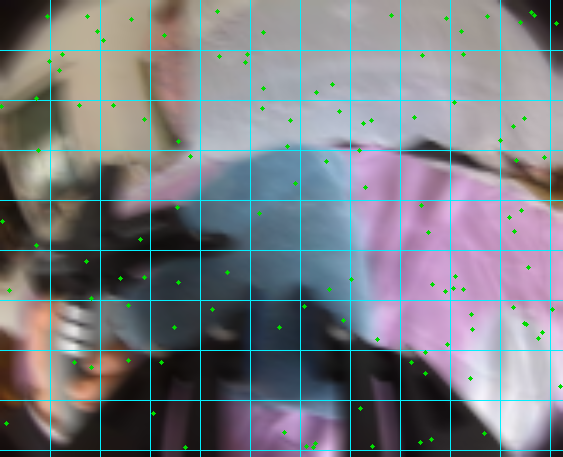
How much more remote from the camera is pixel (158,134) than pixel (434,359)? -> 111.4cm
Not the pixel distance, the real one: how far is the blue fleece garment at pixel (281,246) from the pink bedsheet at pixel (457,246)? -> 23.4cm
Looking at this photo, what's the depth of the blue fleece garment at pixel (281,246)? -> 13.5cm
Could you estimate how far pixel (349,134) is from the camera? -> 52.1cm
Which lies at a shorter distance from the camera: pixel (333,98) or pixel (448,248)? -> pixel (448,248)
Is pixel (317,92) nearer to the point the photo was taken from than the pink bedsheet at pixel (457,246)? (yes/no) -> no
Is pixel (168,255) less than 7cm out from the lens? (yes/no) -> no
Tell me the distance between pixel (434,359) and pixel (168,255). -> 21.1cm
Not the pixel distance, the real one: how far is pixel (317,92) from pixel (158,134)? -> 127.7cm
